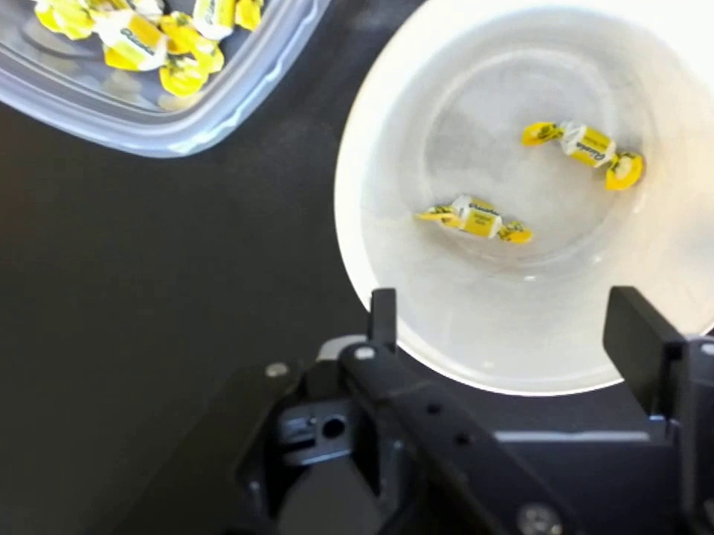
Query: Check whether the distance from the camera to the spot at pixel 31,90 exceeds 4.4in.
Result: Yes
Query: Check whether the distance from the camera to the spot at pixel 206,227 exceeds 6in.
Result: Yes
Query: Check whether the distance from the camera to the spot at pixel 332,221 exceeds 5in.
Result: Yes
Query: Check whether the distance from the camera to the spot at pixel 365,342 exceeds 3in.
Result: Yes
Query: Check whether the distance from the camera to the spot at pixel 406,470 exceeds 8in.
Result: No
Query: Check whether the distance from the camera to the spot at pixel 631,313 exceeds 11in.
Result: No
